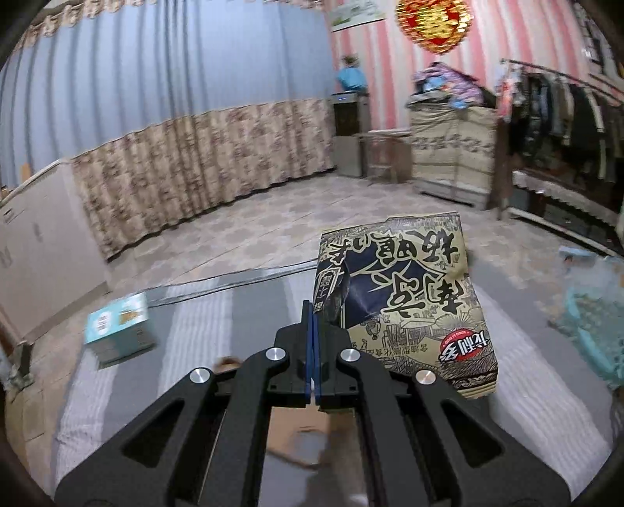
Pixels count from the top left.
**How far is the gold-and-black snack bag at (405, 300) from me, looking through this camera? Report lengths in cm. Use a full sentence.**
The estimated depth of the gold-and-black snack bag at (405, 300) from the camera is 11 centimeters.

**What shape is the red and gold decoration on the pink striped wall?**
It is heart-shaped.

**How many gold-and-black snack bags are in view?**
Just one

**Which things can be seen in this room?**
Curtains, snack bag, small box, clothes rack, white cabinet, wall decoration

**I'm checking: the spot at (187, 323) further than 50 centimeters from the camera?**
Nope

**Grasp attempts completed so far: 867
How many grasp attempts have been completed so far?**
So far, 867 grasp attempts have been completed.

